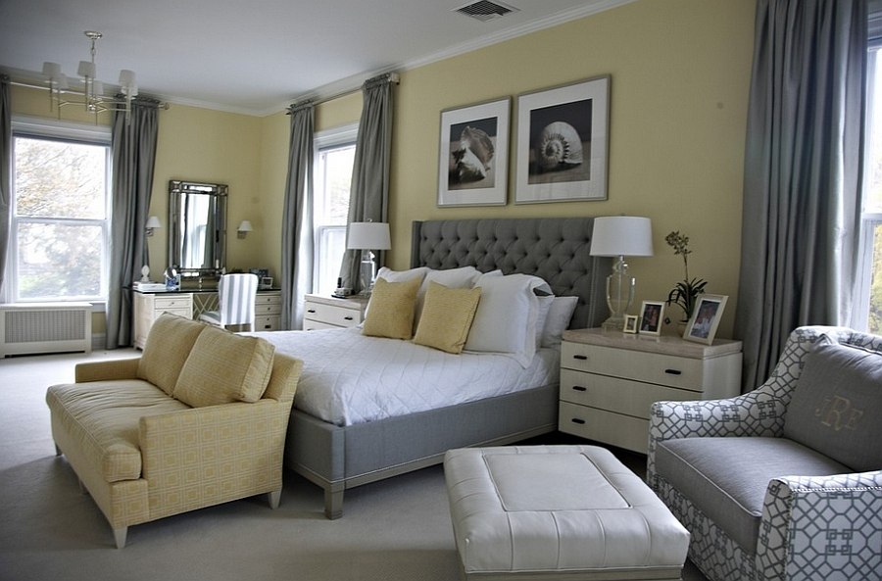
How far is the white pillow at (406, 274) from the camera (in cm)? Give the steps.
Opposite edges: (376, 274), (425, 274)
Physical span ≈ 34.7 cm
Apparent span = 425 - 376 = 49 px
Focal length ≈ 640 px
Depth = focal length × physical span / apparent span = 640 × 34.7 / 49 = 453.2 cm
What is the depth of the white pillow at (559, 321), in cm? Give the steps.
Opposite edges: (567, 296), (547, 347)
Physical span ≈ 33.1 cm
Apparent span = √((567 - 547)² + (347 - 296)²) = 55 px
Depth = focal length × physical span / apparent span = 640 × 33.1 / 55 = 385.2 cm
